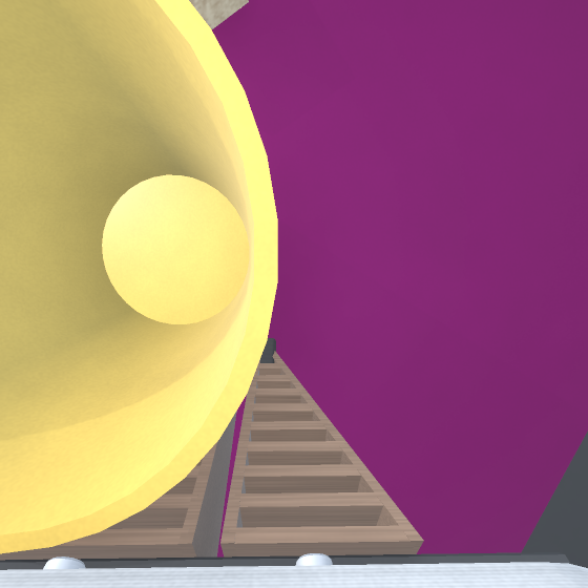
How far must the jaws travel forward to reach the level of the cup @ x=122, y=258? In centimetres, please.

2.5 centimetres.

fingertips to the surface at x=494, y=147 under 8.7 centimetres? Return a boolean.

False

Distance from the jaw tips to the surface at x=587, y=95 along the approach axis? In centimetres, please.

4.7 centimetres.

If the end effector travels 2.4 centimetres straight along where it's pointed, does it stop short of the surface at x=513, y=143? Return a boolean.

True

